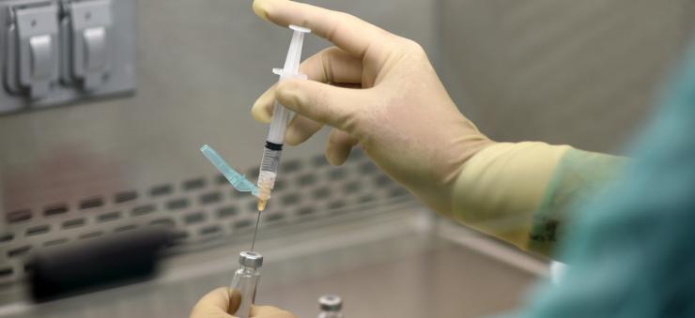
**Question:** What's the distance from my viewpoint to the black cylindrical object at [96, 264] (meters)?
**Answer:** about 0.949 meters

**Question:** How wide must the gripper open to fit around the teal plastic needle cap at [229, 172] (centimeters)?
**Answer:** about 0.7 centimeters

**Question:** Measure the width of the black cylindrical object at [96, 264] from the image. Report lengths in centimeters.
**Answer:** about 3.4 centimeters

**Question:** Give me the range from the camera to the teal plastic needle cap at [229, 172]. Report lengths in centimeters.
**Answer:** about 84.4 centimeters

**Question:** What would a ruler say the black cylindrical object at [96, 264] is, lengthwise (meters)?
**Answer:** about 0.102 meters

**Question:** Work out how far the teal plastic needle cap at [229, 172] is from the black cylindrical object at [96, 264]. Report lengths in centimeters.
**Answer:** about 16.0 centimeters

